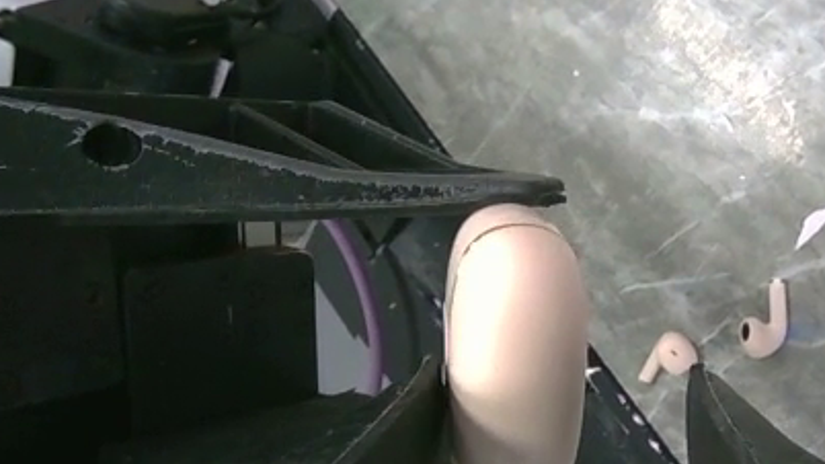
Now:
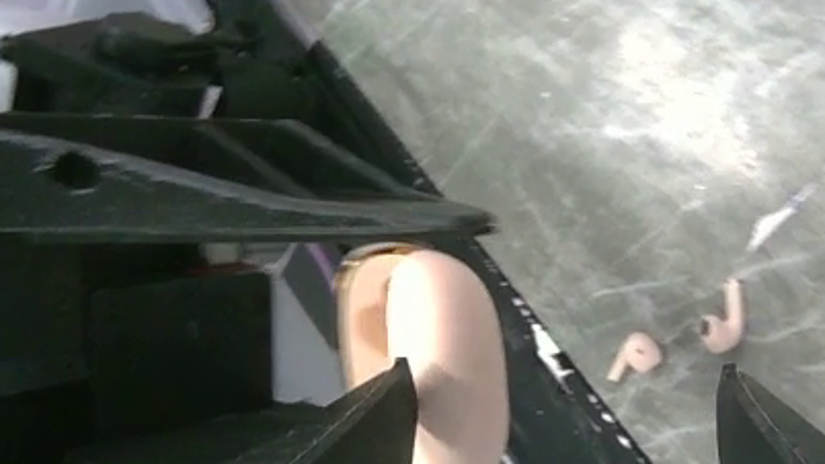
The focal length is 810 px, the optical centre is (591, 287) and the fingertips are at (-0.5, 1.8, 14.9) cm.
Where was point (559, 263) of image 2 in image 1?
[588, 254]
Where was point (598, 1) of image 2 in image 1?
out of view
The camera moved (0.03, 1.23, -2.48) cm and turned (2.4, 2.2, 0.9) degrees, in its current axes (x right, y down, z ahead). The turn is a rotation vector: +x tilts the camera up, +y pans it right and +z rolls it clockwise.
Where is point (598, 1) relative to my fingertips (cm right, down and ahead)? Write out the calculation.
In image 1: out of view, so can't triangulate
Depth ~ 36.3 cm
Right of the camera = (x - centre x) * depth / focal length = (598 - 591) * 36.3 / 810 = 0.3 cm
Down from the camera = (y - centre y) * depth / focal length = (1 - 287) * 36.3 / 810 = -12.8 cm
Offset = (right, down, depth) - fingertips = (0.3, -12.8, 36.3) - (-0.5, 1.8, 14.9) = (0.8, -14.6, 21.4) cm
Between the fingers? no
